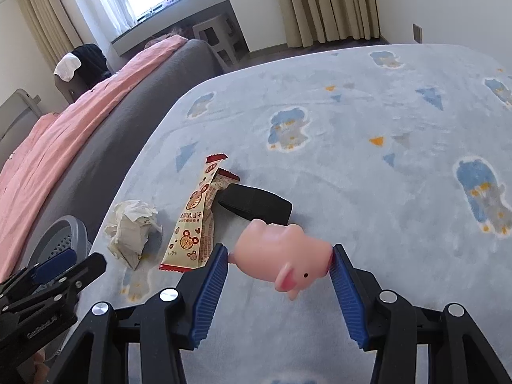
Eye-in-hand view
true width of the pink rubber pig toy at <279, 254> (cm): 3
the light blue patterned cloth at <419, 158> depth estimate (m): 0.20
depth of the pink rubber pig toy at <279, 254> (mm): 102
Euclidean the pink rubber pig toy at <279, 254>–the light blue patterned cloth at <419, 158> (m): 0.18
